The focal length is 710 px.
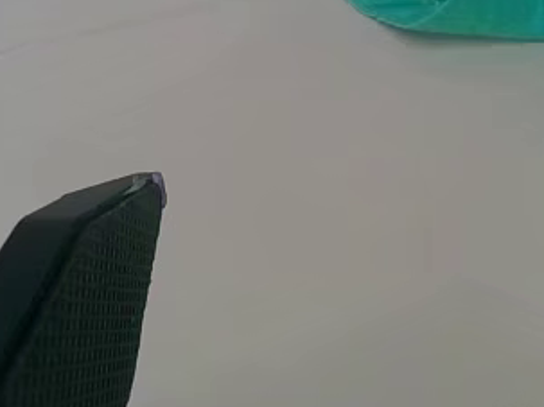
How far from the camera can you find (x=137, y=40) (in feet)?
0.880

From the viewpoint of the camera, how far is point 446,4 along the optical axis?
22.4cm

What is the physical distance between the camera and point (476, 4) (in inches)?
8.86

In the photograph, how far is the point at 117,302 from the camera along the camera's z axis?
0.292 ft

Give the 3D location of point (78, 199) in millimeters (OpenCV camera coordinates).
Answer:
(-23, -1, 89)

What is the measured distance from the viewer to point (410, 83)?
225 mm

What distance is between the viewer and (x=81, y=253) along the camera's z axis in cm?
7.6

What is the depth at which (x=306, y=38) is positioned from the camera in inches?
9.98

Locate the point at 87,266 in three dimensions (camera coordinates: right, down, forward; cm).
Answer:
(-1.9, 0.6, 7.8)

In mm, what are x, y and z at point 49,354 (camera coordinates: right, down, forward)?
(-20, 14, 70)

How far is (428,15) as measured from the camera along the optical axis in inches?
9.23

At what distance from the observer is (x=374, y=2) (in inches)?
10.18
